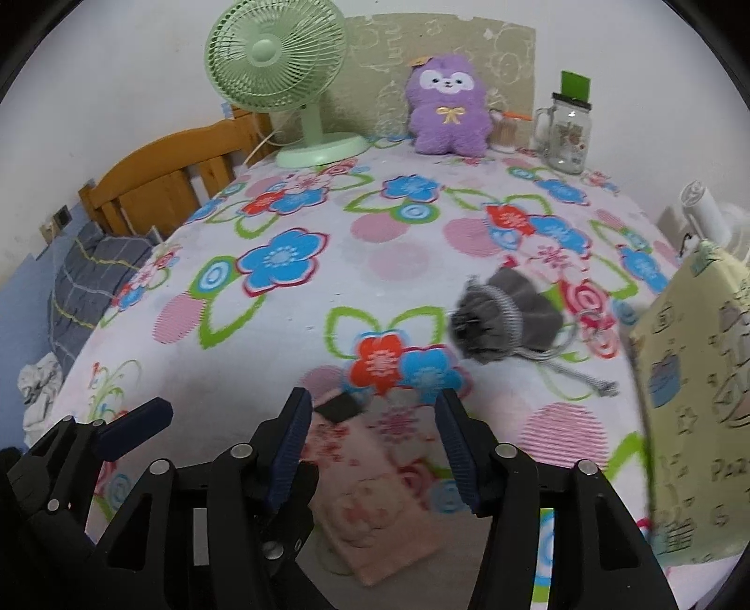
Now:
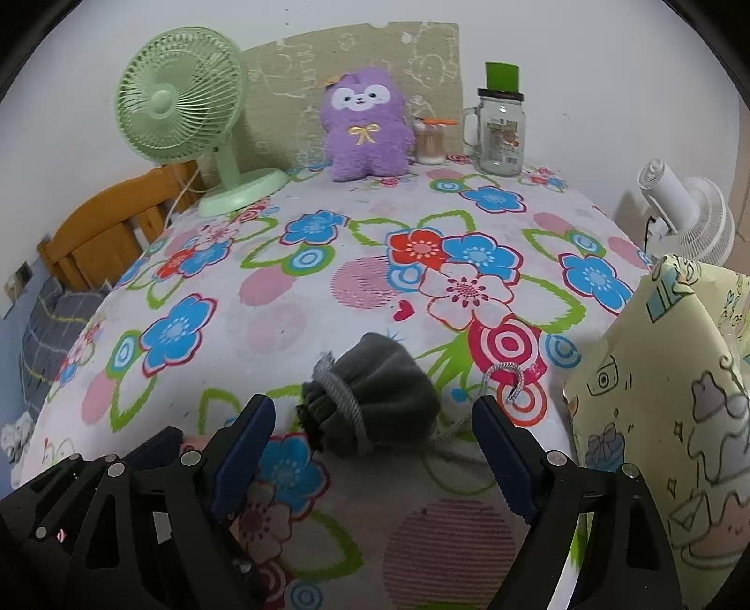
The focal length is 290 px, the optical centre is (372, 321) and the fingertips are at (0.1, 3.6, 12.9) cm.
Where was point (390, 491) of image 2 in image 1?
[520, 393]
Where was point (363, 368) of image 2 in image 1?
[511, 287]
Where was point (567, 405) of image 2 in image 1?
[634, 345]
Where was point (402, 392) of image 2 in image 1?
[541, 308]
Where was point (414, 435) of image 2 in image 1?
[545, 343]
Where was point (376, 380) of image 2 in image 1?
[523, 297]
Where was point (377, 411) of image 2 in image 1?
[529, 318]
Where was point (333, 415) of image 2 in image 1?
[501, 315]
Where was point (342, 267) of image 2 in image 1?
[449, 222]
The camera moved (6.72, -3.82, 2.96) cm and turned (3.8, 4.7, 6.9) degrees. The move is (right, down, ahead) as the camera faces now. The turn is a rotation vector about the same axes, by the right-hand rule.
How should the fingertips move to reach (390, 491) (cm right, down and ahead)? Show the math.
In image 1: (520, 393)
Lens distortion: too large to triangulate
Depth by eye: about 11.8 cm
Right of the camera: about 0.8 cm
Down from the camera: about 7.9 cm
Offset = (right, down, depth) - fingertips = (0.8, 7.9, 11.8) - (0.1, 3.6, 12.9) = (0.7, 4.3, -1.1) cm
Would closing now pinch that exact spot? no
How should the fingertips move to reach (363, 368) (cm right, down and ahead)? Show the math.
In image 1: (511, 287)
Lens distortion: too large to triangulate
Depth by eye: about 12.6 cm
Right of the camera = (x - centre x) * depth / focal length = (363 - 372) * 12.6 / 290 = -0.4 cm
Down from the camera = (y - centre y) * depth / focal length = (368 - 321) * 12.6 / 290 = 2.0 cm
Offset = (right, down, depth) - fingertips = (-0.4, 2.0, 12.6) - (0.1, 3.6, 12.9) = (-0.5, -1.6, -0.3) cm
Would closing now pinch that exact spot? maybe
